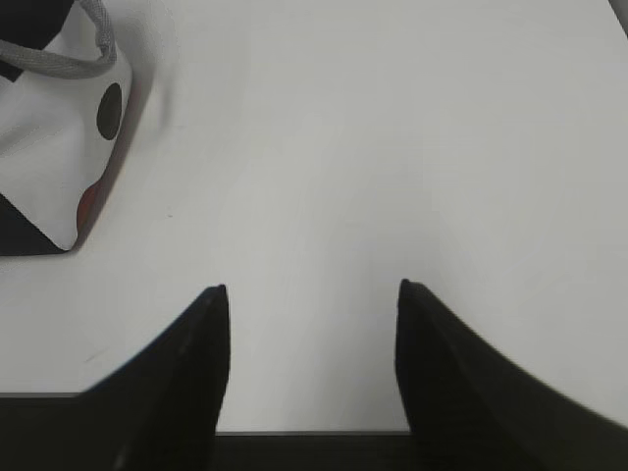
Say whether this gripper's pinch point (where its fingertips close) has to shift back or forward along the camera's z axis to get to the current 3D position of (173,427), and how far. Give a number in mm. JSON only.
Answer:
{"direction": "back", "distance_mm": 45}

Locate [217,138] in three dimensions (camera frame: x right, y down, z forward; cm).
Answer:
(-9.4, -7.5, 45.6)

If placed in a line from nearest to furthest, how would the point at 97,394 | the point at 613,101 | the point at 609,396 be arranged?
the point at 97,394 < the point at 609,396 < the point at 613,101

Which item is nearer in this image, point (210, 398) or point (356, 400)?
point (210, 398)

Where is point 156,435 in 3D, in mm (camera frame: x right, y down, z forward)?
(-22, 31, 68)

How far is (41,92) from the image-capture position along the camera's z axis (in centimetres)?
35.0

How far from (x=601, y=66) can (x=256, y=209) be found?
362 millimetres

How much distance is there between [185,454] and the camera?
0.276 feet

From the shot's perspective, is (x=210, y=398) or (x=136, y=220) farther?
(x=136, y=220)

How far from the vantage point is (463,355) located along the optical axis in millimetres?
85

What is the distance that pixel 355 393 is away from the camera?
32.6 centimetres

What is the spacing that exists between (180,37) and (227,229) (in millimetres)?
261

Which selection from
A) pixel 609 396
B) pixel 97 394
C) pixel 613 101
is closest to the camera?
pixel 97 394

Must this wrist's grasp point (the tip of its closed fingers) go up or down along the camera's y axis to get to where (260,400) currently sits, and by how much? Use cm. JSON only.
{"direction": "down", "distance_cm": 9.8}

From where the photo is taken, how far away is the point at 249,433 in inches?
12.59

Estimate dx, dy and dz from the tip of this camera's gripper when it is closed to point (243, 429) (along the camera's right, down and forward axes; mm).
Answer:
(-47, 114, 198)

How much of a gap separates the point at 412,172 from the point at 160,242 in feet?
0.73

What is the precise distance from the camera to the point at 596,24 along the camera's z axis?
0.51m

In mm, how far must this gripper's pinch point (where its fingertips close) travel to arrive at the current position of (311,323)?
239

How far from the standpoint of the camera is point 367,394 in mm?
325

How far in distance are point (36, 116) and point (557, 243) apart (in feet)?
1.32

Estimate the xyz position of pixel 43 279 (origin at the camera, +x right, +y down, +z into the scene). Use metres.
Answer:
(-0.218, 0.049, 0.387)

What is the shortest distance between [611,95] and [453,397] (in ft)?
1.54

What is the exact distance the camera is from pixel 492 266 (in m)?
0.36

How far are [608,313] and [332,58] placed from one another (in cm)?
34.4

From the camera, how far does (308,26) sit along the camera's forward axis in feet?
1.76
